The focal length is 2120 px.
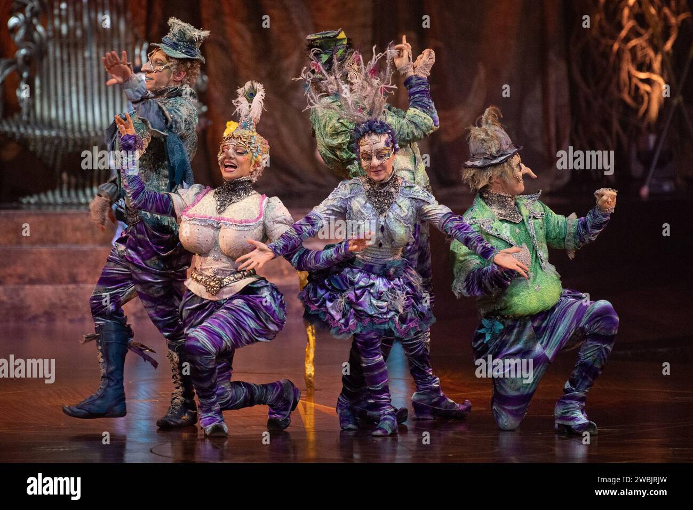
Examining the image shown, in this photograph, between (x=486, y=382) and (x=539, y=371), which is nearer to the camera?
(x=539, y=371)

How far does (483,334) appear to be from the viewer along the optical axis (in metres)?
9.09

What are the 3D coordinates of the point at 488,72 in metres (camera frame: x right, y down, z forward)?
(1.31, -1.68, 19.58)

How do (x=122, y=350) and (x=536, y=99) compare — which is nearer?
(x=122, y=350)

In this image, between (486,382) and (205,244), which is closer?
(205,244)

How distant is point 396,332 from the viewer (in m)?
8.66

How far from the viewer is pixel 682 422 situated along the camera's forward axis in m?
9.05

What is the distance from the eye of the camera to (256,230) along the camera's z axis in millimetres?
8695

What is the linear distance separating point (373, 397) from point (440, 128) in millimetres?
10949

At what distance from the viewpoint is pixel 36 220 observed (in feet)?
57.0

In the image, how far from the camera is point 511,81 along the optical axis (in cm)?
1964

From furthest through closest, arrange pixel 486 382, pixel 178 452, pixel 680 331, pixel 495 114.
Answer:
pixel 680 331 > pixel 486 382 > pixel 495 114 > pixel 178 452

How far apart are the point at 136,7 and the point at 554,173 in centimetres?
409

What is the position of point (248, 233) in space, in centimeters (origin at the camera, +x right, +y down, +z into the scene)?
(-40, -9, 864)

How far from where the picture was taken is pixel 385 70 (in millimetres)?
9164

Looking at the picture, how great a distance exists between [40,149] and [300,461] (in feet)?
40.8

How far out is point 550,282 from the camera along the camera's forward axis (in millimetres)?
8961

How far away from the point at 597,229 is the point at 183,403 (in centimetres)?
192

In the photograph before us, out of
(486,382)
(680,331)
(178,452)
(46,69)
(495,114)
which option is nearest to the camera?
(178,452)

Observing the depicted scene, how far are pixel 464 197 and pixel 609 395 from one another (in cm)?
832

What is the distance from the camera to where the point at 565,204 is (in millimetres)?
17031

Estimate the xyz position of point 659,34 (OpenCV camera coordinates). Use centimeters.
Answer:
(270, -190, 1831)

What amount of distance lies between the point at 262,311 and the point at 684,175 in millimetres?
10386
